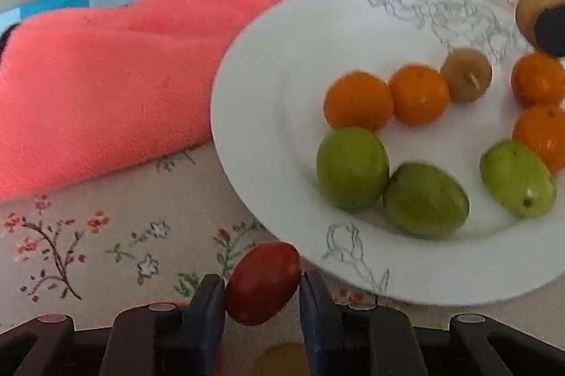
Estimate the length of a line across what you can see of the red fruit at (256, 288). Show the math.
Physical size ≈ 2.7 cm
Endpoints: (231, 317), (294, 248)
Apparent size = √((294 - 231)² + (317 - 248)²) = 93 px
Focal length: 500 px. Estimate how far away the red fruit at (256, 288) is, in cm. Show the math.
Depth = focal length · physical size / apparent size = 500 · 2.7 / 93 = 14.5 cm
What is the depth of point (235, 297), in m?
0.138
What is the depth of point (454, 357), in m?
0.090
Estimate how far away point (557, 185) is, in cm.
20.7
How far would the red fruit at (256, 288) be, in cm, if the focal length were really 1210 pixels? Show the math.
Depth = focal length · physical size / apparent size = 1210 · 2.7 / 93 = 35.1 cm
